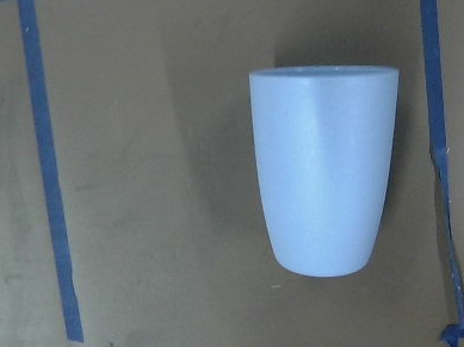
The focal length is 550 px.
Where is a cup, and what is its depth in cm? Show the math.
Location: (322, 118)
Endpoints: (258, 171), (388, 171)
Apparent size = 388 - 258 = 130 px
Physical size ≈ 6.7 cm
Depth = focal length × physical size / apparent size = 550 × 6.7 / 130 = 28.3 cm
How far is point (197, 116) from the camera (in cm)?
33.4
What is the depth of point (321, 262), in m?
0.289
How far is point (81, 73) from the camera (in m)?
0.328
